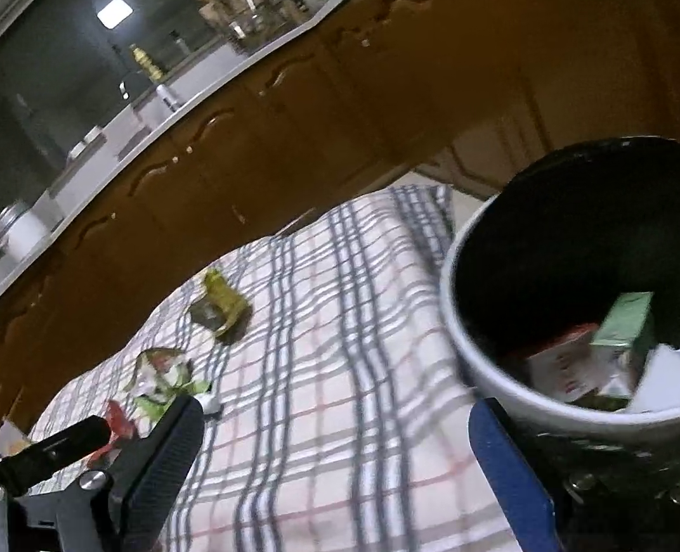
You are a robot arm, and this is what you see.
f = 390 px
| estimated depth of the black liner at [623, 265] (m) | 0.243 |
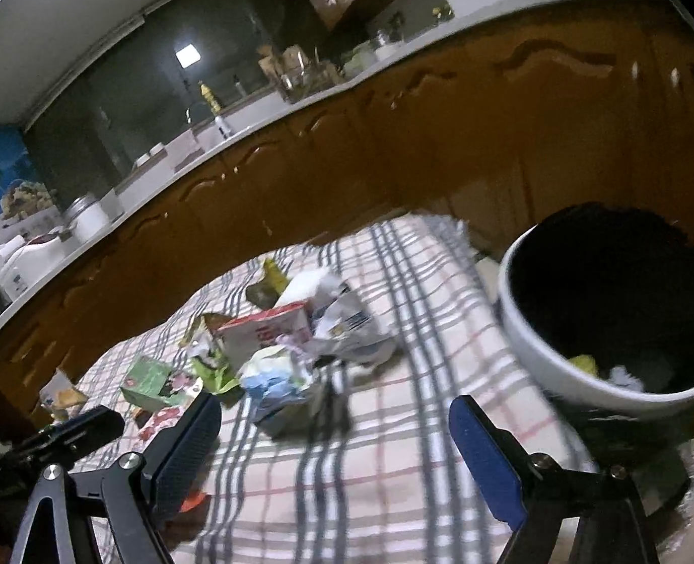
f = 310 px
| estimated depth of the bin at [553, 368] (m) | 0.130 |
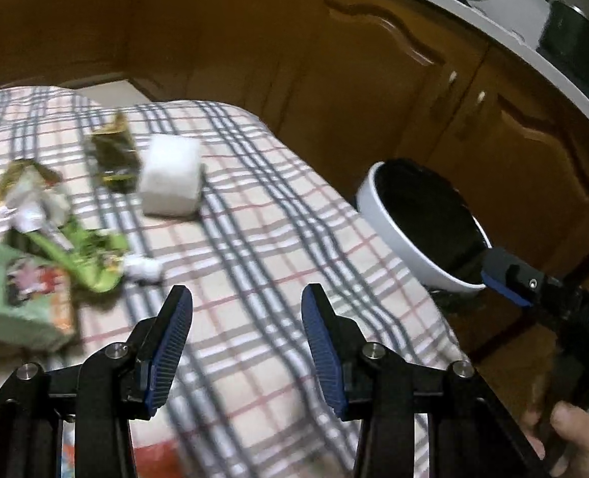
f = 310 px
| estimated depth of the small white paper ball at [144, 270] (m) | 0.192 |
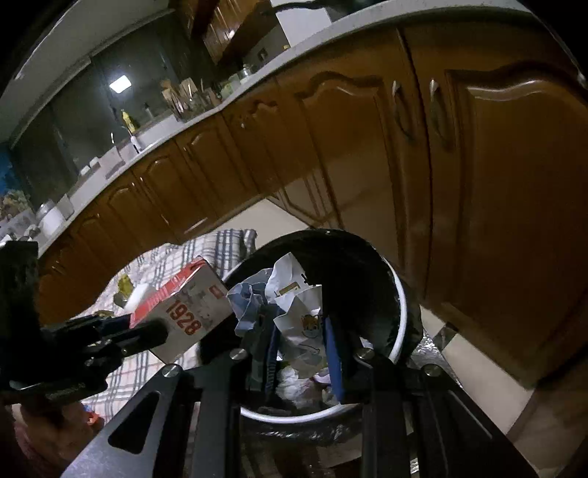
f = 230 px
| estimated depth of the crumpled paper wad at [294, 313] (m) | 0.108 |
